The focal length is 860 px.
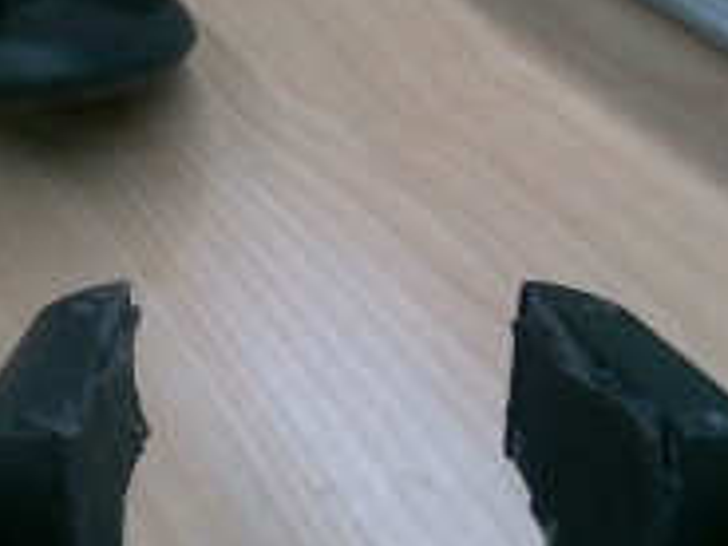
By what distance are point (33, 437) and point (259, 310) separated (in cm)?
15.4

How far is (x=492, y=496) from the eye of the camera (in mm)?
192

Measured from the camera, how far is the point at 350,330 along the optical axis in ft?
0.716

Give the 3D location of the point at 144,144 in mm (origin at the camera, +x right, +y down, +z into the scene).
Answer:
(-68, -39, 259)

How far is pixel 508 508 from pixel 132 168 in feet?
0.473

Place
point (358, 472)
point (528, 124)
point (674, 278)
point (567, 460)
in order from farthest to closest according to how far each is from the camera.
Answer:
1. point (528, 124)
2. point (674, 278)
3. point (358, 472)
4. point (567, 460)

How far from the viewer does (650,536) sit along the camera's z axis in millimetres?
77

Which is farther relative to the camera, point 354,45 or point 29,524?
point 354,45

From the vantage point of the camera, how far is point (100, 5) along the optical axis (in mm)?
266

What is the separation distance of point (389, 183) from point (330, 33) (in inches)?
2.75

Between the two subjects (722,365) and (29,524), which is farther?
(722,365)

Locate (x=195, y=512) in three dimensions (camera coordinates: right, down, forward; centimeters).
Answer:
(-3.8, 5.4, 18.9)

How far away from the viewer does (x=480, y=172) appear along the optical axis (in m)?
0.250

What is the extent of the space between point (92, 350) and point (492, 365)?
14.2 centimetres

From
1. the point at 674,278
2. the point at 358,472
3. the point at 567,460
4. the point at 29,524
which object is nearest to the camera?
the point at 29,524

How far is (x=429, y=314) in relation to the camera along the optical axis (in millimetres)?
221

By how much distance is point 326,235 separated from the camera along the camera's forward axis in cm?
23.6

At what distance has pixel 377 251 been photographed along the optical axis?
0.765ft

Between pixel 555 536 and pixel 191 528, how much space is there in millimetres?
113

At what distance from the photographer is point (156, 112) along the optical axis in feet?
0.877

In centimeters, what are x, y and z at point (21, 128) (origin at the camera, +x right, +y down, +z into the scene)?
(-10.9, -4.6, 26.4)

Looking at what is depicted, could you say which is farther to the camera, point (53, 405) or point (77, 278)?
point (77, 278)

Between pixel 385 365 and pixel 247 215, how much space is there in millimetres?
62
